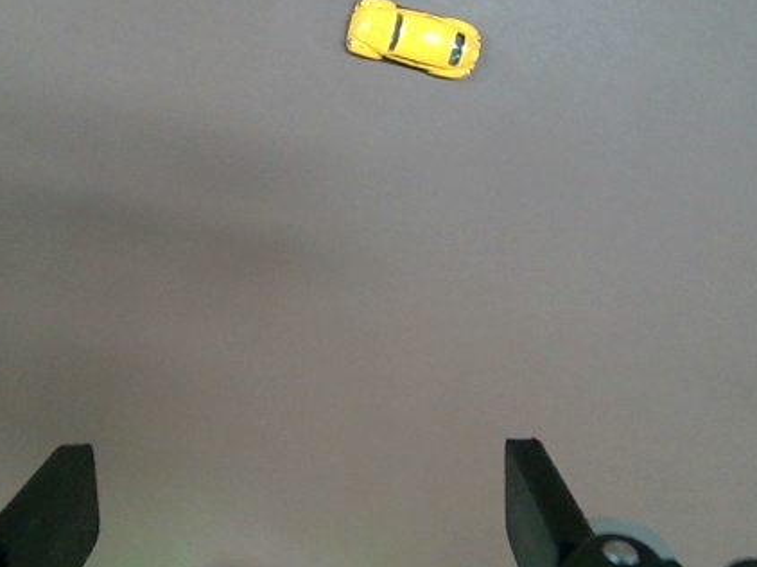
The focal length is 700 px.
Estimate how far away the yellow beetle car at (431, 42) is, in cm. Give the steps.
True size ≈ 10.5 cm
Edge pixels: (350, 21), (478, 55)
Apparent size = √((478 - 350)² + (55 - 21)²) = 132 px
Depth = focal length × true size / apparent size = 700 × 10.5 / 132 = 55.7 cm
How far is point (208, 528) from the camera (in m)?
0.657
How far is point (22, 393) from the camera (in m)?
0.633
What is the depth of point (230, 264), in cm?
60.4
